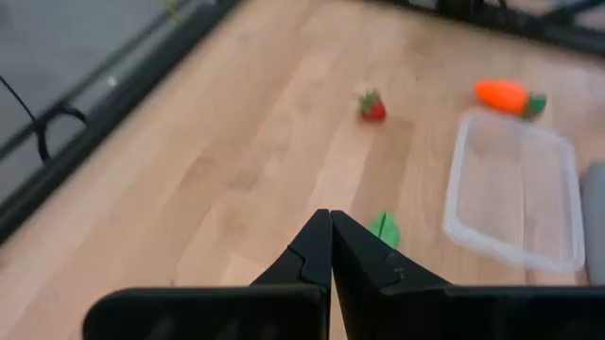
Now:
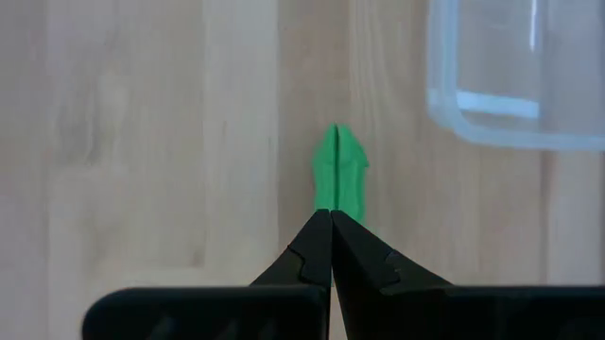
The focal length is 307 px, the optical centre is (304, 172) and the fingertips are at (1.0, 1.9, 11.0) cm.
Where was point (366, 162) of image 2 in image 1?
[398, 239]
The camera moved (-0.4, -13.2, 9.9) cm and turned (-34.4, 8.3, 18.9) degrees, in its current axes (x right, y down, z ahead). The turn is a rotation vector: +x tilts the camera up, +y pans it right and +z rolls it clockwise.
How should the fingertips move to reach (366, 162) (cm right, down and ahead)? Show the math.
Same point in image 1: (398, 239)
Lens distortion: small
With the camera's turn undone = (398, 239) rotated by (34.4, -8.3, -18.9) degrees = (341, 22)
Shift in y = 22 - 162 = -140 px
Pixels from centre = 22 - 172 = -150 px
Depth = (focal length · move down - pixels from centre · move ahead) / shift = (307 · (-13.2) - (-150) · 9.9) / (-140) = (-4052.4 - (-1485)) / (-140) = -2567.4 / (-140) = 18.3 cm
Right of the camera = (x - centre x) · depth / focal length = (366 - 304) · 18.3 / 307 = 3.7 cm
Down from the camera = (y - centre y) · depth / focal length = (162 - 172) · 18.3 / 307 = -0.6 cm
Offset = (right, down, depth) - fingertips = (3.7, -0.6, 18.3) - (1.0, 1.9, 11.0) = (2.7, -2.5, 7.3) cm
Between the fingers? no
